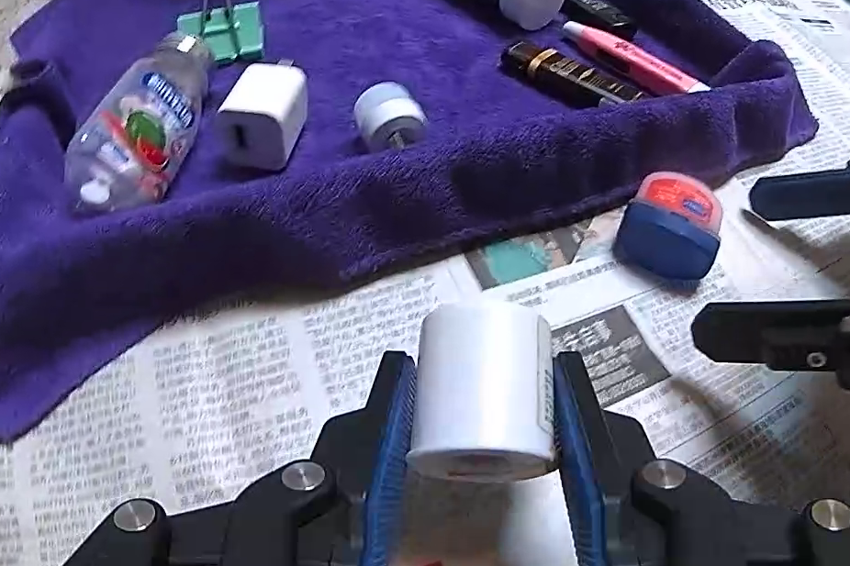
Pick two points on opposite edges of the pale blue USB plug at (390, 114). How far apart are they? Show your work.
Physical size ≈ 2.4 cm
Edges: (358, 131), (417, 102)
Size in the image = √((417 − 358)² + (131 − 102)²) = 66 px
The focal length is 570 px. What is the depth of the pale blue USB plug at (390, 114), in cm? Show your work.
Depth = focal length × physical size ÷ size in the image = 570 × 2.4 ÷ 66 = 20.7 cm
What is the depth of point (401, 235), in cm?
17.3
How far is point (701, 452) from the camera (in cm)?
14.9
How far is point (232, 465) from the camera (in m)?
0.132
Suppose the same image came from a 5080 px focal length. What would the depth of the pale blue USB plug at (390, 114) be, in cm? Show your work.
Depth = focal length × physical size ÷ size in the image = 5080 × 2.4 ÷ 66 = 184.7 cm
